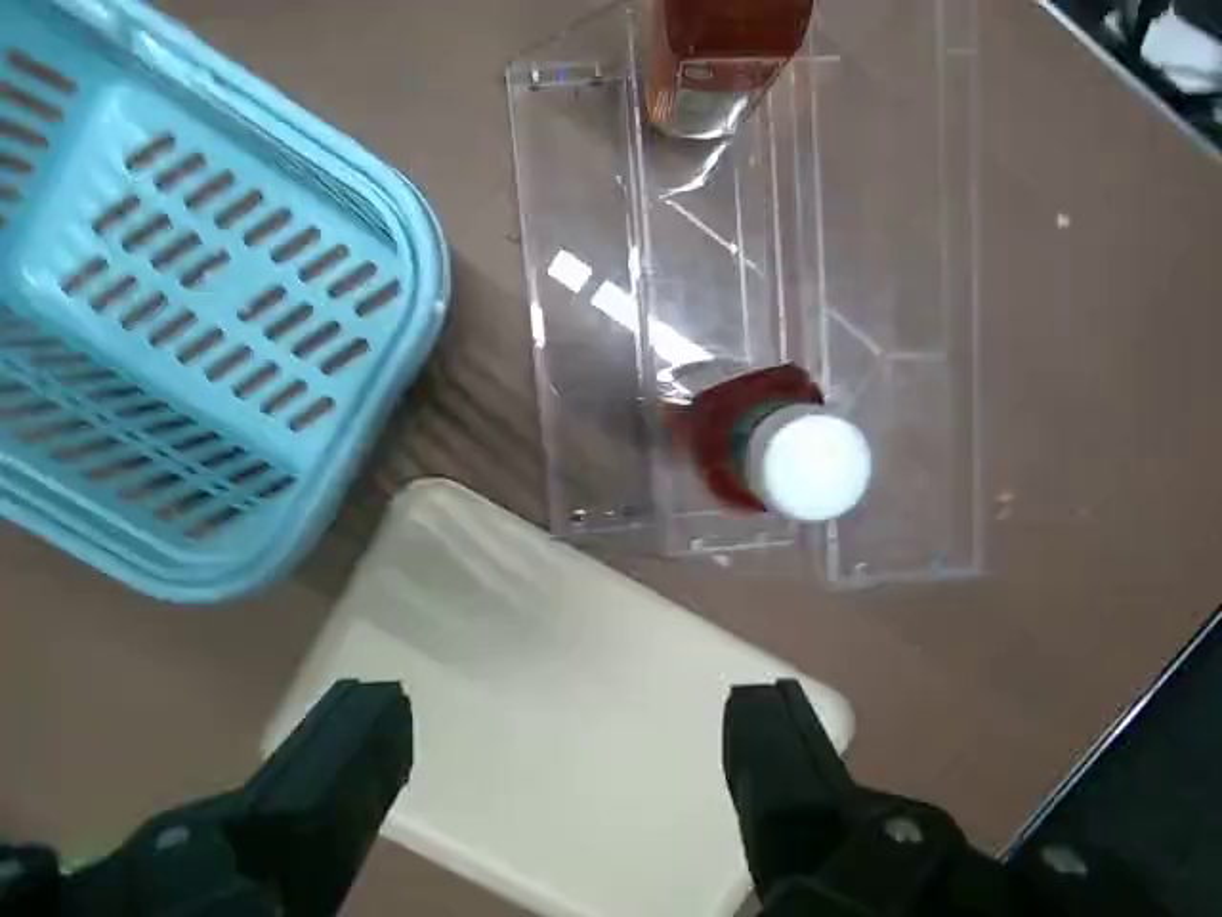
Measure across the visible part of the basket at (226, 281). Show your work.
Physical span ≈ 24.1 cm
Opposite edges: (224, 60), (224, 598)
Span in the image = 598 - 60 = 538 px
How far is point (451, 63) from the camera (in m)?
0.48
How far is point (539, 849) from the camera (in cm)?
56.7
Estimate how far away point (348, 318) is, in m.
0.50
